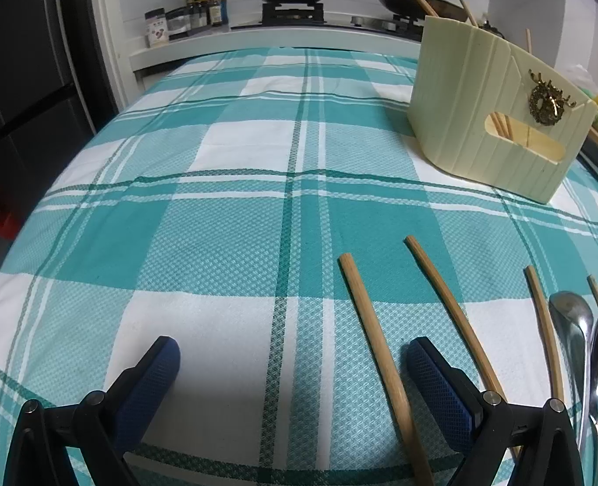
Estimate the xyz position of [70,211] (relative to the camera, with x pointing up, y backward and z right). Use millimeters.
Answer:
(31, -164, -188)

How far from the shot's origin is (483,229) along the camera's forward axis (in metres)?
0.15

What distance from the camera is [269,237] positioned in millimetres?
145

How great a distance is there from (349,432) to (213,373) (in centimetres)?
6.0

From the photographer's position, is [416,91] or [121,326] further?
[416,91]

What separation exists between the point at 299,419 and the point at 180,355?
0.06m

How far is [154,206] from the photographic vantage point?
6.39 inches

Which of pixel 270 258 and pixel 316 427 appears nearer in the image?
pixel 316 427

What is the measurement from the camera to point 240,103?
271mm

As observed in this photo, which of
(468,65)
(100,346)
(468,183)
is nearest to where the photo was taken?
(100,346)

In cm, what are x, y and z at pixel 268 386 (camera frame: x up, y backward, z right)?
(-5.7, -9.6, -1.2)

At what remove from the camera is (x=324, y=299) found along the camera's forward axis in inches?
4.79

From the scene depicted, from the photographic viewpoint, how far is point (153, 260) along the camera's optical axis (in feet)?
0.44

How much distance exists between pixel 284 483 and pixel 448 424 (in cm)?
6.2

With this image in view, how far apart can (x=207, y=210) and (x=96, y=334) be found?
98mm

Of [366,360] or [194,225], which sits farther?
[194,225]

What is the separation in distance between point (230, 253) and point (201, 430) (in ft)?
0.29

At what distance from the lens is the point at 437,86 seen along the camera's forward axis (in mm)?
170

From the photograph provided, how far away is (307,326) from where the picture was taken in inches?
4.45

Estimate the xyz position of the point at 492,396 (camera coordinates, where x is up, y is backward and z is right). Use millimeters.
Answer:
(-47, -59, 62)

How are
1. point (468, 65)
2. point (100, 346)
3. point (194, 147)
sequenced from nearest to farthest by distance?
point (100, 346) < point (468, 65) < point (194, 147)

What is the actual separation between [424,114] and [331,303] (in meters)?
0.19

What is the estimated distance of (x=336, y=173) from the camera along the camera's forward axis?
183mm
